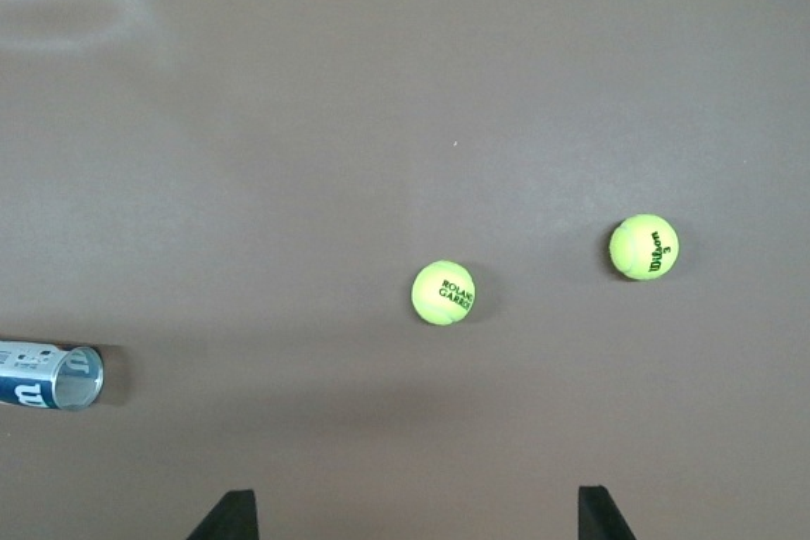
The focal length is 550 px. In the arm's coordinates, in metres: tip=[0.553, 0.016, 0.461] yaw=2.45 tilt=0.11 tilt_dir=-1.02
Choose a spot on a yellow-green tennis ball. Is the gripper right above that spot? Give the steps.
Yellow-green tennis ball: at (443, 295)
Spot straight below the gripper: (484, 317)
Gap right in the image: about -0.040 m
Gap up in the image: about 0.031 m
Image right, in the arm's axes = (cos(yaw), sin(yaw)) = (cos(2.45), sin(2.45)) = (-0.770, 0.638)
Image up, in the arm's axes = (-sin(yaw), cos(yaw)) = (-0.638, -0.770)
Move = gap right * image right + gap up * image up = -0.040 * (-0.770, 0.638) + 0.031 * (-0.638, -0.770) = (0.011, -0.049) m
Target = tip + move = (0.553, 0.016) + (0.011, -0.049) = (0.564, -0.033) m
Length of the move = sqrt(0.011^2 + (-0.049)^2) = 0.050 m
Lined up (within 0.02 m)? 0.050 >= 0.02, so no
